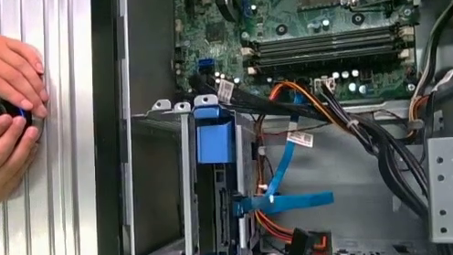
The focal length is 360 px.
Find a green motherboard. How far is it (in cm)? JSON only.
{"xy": [323, 0], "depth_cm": 36.9}
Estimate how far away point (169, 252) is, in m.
0.302
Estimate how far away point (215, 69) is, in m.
0.404
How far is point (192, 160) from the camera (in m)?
0.269
